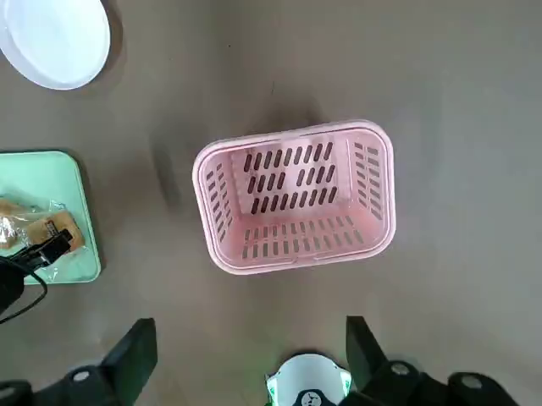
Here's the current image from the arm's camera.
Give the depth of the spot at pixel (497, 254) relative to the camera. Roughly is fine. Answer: It's roughly 64 cm from the lens.
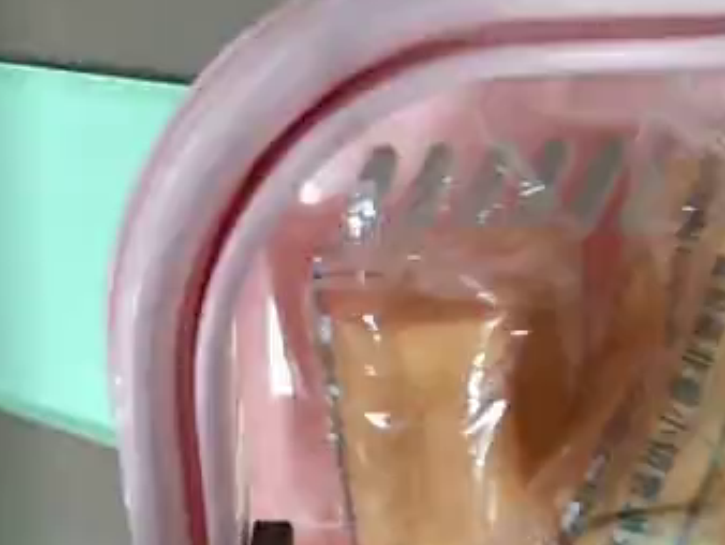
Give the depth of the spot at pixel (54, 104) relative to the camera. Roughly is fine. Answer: It's roughly 57 cm from the lens.
